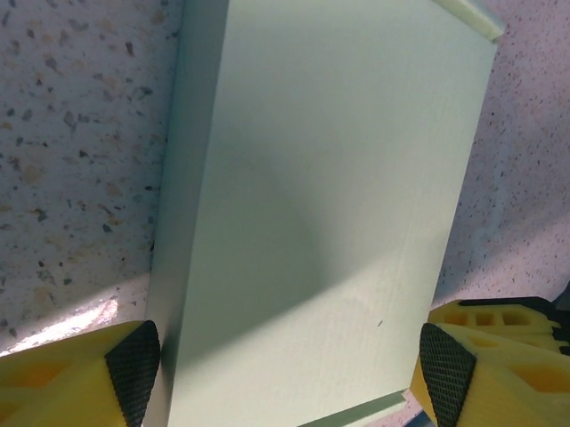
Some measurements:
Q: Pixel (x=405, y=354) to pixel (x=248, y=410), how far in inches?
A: 2.7 inches
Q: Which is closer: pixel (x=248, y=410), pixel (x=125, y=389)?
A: pixel (x=125, y=389)
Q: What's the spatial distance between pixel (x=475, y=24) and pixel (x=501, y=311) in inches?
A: 4.8 inches
